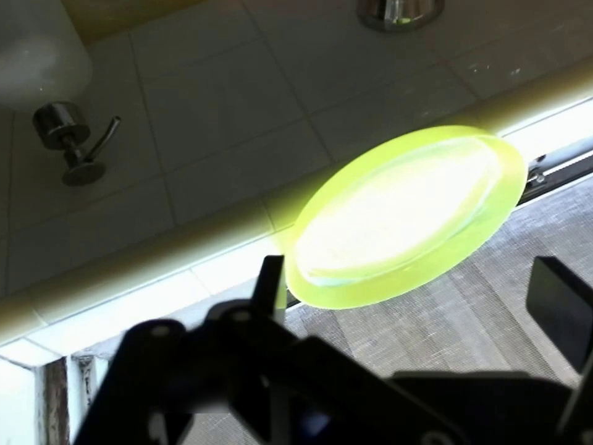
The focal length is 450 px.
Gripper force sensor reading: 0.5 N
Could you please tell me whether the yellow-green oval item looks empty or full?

It looks empty, though its middle is washed out by glare.

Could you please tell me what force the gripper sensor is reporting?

The gripper force sensor is reporting 0.5 N.

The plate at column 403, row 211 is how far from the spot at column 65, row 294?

~22.6 cm

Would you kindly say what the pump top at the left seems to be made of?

Shiny metal

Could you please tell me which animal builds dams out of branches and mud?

The beaver

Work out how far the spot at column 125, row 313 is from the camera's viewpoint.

~31.2 cm

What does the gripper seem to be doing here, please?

Picking up or placing a dish

